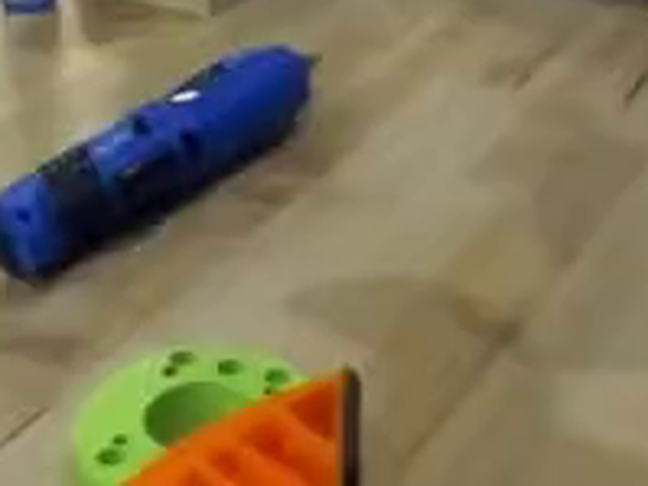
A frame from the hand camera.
The estimated depth of the spot at (262, 259) from the camera is 53.9 cm.
From where the picture was taken, the spot at (604, 298) is about 51.1 cm away.
By my estimate, the spot at (14, 373) is 47.2 cm from the camera.
In this photo, of the spot at (431, 63) and the spot at (376, 435), the one closer to the camera is the spot at (376, 435).
The depth of the spot at (636, 340) is 48.4 cm.
The estimated distance from the spot at (14, 373) to the spot at (604, 298) is 24.9 cm.
In camera coordinates, the spot at (633, 432) has a depth of 43.8 cm.
